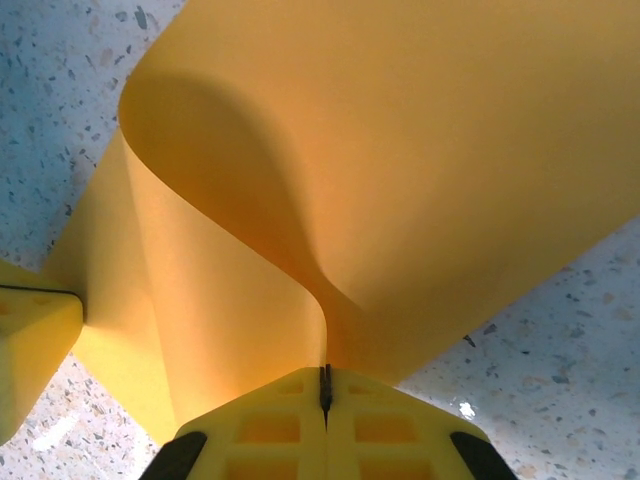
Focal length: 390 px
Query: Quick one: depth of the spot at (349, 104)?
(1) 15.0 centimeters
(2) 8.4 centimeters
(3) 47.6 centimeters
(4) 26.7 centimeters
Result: 2
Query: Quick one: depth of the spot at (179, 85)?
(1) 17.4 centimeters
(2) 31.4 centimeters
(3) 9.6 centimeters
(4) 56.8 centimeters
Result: 3
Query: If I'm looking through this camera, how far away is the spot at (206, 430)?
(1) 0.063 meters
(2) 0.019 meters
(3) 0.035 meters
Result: 1
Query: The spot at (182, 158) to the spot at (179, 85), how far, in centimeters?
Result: 1.8 centimeters
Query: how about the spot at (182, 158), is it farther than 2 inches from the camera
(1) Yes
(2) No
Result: 1
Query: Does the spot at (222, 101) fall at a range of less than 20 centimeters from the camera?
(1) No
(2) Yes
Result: 2
